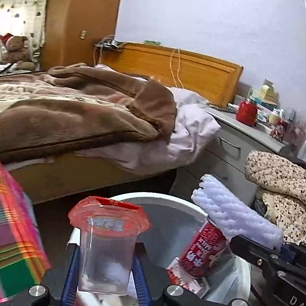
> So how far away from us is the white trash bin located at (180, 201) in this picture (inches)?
Depth: 13.6 inches.
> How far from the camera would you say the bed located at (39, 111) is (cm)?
About 61.0 centimeters.
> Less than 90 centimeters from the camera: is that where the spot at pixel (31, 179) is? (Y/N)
Y
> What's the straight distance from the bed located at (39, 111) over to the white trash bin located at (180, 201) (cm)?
Around 52.3 centimeters.
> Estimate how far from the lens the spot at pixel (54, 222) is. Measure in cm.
It's about 77.7 centimeters away.
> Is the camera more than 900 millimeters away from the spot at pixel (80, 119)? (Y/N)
N
